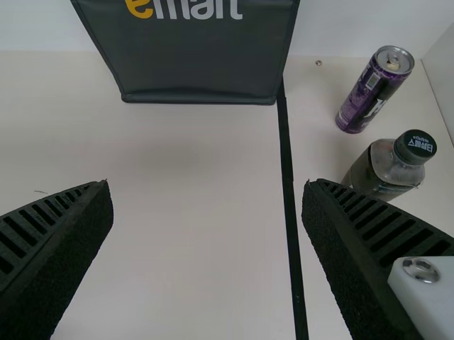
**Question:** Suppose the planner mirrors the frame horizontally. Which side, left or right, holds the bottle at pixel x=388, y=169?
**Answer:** Left.

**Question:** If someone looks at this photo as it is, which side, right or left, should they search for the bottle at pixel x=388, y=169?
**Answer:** Right.

